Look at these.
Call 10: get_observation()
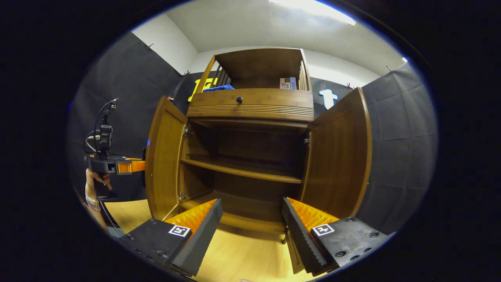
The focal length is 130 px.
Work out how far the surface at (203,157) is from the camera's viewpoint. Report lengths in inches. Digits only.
28.2
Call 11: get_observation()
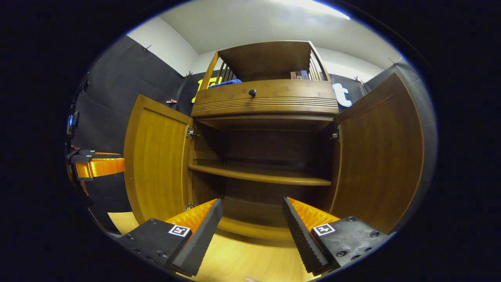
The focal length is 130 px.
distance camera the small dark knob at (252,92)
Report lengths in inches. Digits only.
15.8
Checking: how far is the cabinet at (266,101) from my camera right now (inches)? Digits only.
15.7
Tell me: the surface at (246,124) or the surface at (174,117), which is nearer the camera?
surface at (174,117)
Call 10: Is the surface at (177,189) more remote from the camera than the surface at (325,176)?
yep
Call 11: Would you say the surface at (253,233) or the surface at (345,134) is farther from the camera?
surface at (253,233)
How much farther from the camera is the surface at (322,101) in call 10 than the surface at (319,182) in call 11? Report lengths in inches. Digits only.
24.7
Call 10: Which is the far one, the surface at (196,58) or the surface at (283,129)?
surface at (196,58)
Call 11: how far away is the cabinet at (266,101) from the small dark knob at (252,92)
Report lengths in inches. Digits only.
2.4
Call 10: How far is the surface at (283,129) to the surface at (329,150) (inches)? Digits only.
12.2
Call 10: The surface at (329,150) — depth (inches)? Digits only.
9.9
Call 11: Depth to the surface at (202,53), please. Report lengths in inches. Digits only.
65.7
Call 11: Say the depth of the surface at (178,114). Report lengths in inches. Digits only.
15.8
